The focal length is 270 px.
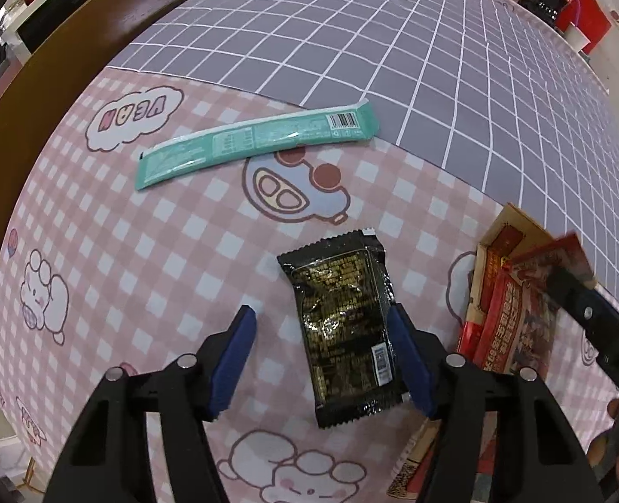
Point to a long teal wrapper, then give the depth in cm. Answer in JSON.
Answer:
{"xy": [256, 142], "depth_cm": 14.2}

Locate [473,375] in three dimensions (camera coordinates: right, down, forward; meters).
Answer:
(0.051, 0.040, 0.065)

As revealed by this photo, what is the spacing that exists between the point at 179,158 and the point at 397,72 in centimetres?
17.2

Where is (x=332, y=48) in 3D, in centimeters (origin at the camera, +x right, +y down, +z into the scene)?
(1.6, -16.4, 16.9)

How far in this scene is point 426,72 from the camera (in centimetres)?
16.8

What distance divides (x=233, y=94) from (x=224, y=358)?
0.163m

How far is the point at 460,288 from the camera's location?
0.436 feet

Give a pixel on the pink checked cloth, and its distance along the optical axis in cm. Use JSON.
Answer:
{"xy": [147, 257], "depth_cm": 13.0}

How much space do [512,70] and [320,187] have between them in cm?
29.4

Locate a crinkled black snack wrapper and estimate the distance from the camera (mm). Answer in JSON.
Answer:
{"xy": [345, 333], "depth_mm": 121}

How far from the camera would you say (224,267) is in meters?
0.131

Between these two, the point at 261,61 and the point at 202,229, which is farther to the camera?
the point at 261,61

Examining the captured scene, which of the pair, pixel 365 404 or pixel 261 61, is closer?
pixel 365 404

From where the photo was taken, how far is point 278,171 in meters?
0.143

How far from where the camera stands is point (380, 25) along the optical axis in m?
0.182

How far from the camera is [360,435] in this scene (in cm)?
11.5

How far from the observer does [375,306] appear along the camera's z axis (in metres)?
0.123

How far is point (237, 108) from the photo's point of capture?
0.152 meters

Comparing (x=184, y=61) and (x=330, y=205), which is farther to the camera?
(x=184, y=61)

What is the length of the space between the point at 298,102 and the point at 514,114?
0.201m
